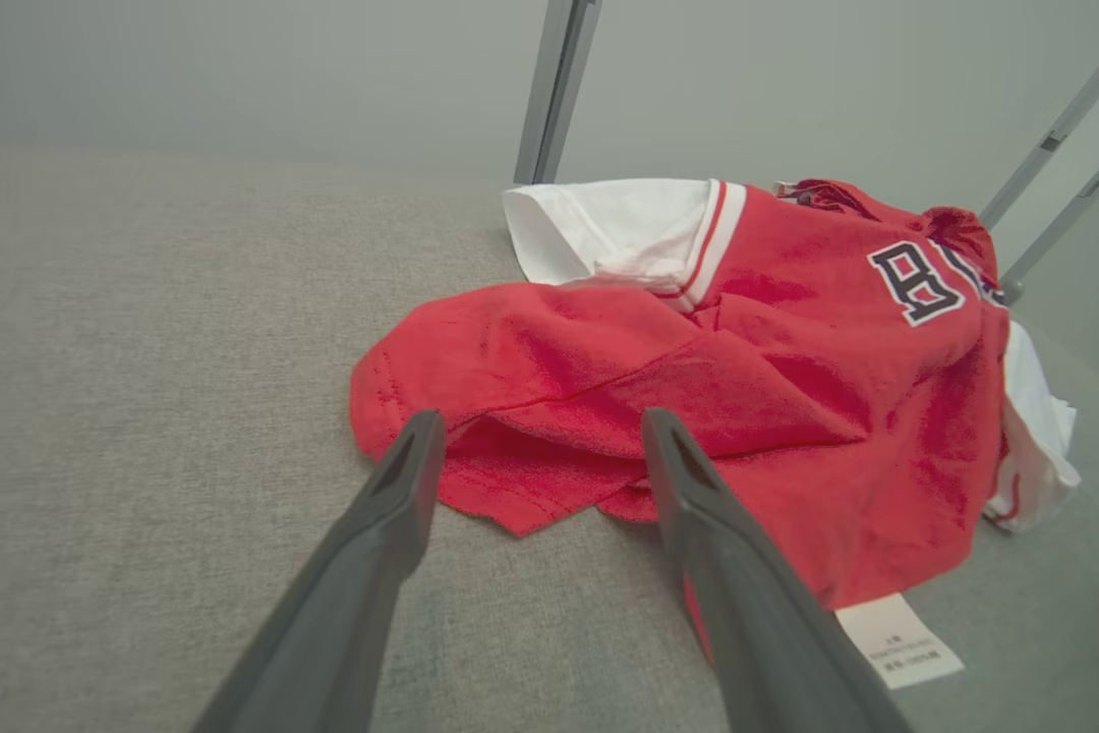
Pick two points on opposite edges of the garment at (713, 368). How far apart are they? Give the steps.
Physical size ≈ 22.9 cm
Endpoints: (423, 305), (1000, 431)
Size in pixels = √((1000 - 423)² + (431 - 305)²) = 591 px
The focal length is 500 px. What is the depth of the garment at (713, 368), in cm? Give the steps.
Depth = focal length × physical size / size in pixels = 500 × 22.9 / 591 = 19.4 cm
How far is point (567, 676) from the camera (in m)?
0.143
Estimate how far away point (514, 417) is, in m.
0.158
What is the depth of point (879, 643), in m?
0.156
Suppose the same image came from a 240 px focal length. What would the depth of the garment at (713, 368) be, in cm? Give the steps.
Depth = focal length × physical size / size in pixels = 240 × 22.9 / 591 = 9.3 cm
